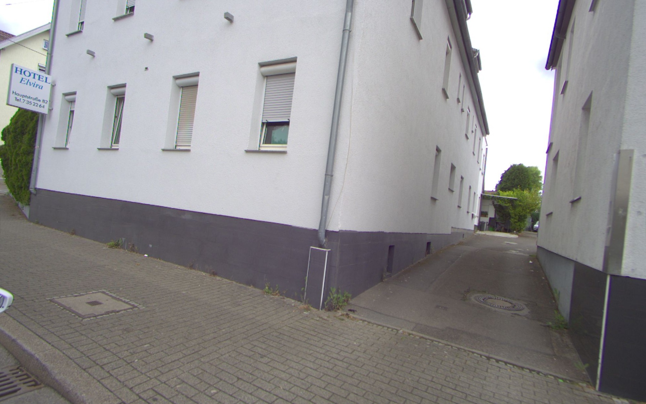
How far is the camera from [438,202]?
10.3 m

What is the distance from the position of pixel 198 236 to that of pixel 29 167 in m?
7.18

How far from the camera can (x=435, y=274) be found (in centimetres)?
739

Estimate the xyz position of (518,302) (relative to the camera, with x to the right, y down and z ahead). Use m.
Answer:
(3.43, 1.56, 5.87)

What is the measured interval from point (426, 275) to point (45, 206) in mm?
9909

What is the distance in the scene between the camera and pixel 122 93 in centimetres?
764

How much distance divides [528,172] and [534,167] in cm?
338

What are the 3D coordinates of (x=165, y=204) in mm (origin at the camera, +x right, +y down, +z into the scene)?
(-3090, -117, 6441)

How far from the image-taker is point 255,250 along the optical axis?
5.26 m

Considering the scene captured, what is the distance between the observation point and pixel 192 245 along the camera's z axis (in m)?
5.96

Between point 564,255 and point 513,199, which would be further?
point 513,199

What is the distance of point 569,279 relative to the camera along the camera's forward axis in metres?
5.16

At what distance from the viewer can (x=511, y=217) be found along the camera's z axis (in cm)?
2430

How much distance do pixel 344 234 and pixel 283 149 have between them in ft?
5.83

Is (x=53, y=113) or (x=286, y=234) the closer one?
(x=286, y=234)

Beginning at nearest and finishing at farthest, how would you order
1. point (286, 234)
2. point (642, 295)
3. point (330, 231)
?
1. point (642, 295)
2. point (330, 231)
3. point (286, 234)

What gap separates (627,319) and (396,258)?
407 centimetres

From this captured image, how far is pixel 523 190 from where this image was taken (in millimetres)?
28578

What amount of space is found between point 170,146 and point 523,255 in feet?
41.2

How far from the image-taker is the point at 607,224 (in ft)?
11.2

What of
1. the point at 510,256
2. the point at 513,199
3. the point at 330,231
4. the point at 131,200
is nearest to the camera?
the point at 330,231

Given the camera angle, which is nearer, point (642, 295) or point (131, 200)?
point (642, 295)

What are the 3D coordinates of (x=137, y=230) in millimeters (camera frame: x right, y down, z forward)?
(-3836, 386, 6817)
